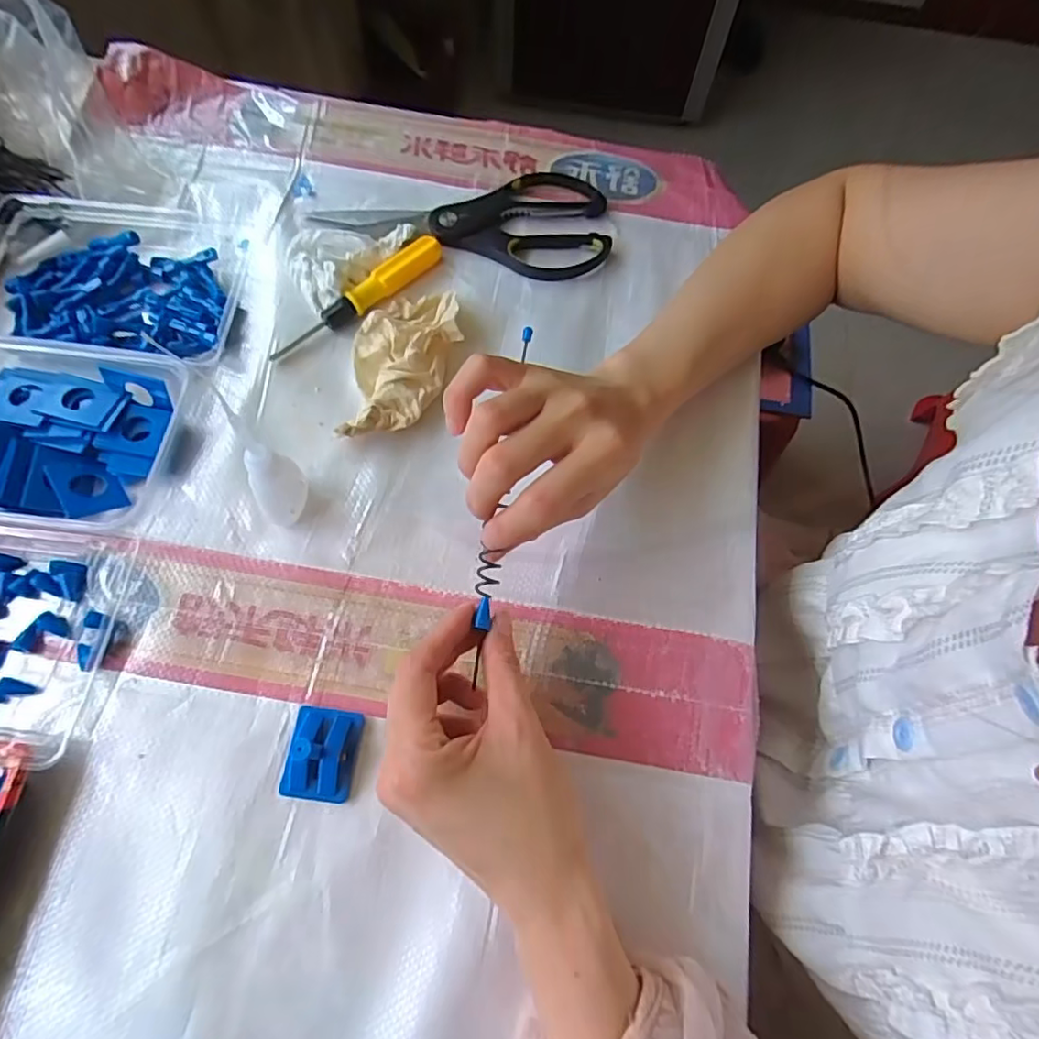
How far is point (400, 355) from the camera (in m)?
0.380
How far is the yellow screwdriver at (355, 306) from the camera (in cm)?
41.7
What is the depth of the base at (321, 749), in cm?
31.0
